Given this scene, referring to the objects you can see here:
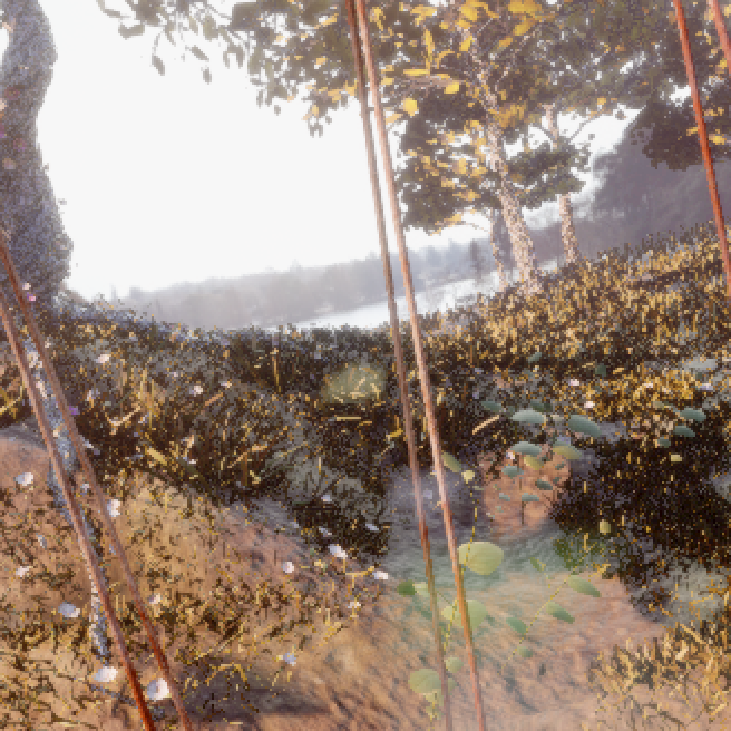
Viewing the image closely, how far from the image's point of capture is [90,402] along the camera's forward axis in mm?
12558

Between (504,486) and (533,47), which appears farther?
(533,47)

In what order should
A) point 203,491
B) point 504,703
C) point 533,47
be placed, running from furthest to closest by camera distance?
point 533,47 > point 203,491 > point 504,703

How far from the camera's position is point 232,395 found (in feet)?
47.6

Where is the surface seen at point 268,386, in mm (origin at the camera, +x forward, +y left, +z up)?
(14315, 1913, -502)

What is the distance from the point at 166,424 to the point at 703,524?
8619 mm

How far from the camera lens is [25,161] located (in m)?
16.8

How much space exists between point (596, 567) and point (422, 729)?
4.16m

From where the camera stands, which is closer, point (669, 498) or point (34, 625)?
point (34, 625)

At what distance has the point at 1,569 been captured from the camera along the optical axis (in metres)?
9.03

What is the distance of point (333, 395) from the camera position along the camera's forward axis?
46.1 feet

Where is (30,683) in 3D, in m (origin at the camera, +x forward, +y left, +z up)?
(7.55, 3.63, -3.48)

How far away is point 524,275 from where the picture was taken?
39169mm

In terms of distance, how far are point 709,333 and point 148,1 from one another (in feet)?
72.5

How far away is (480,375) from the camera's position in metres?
18.9

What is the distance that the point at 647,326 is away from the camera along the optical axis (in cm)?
2366

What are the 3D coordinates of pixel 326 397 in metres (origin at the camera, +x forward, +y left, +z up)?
(13.98, 0.74, -0.71)

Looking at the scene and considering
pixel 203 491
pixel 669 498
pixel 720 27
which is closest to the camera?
pixel 720 27

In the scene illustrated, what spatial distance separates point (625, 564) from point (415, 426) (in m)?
5.42

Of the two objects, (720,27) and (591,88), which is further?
(591,88)

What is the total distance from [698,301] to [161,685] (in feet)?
80.4

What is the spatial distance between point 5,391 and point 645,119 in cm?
3446

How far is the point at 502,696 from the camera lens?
306 inches
